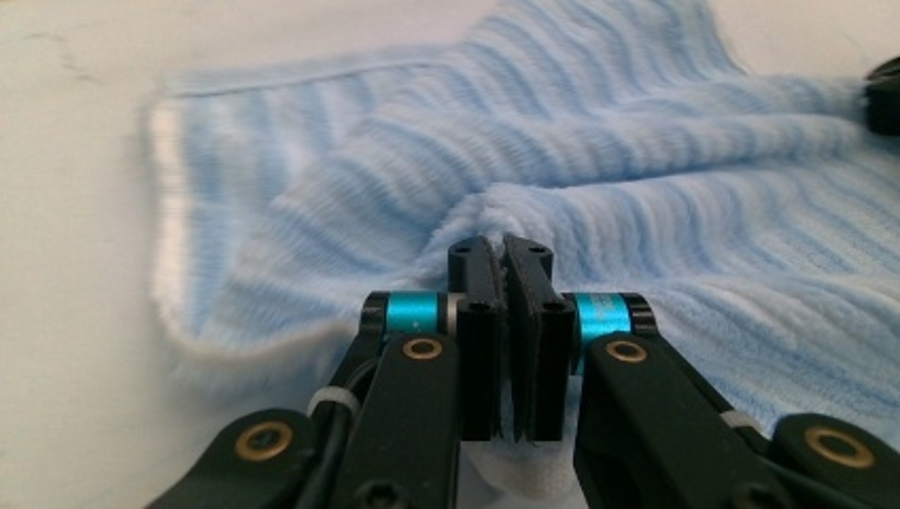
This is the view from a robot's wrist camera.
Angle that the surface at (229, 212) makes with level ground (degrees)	0 deg
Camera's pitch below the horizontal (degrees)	54 deg
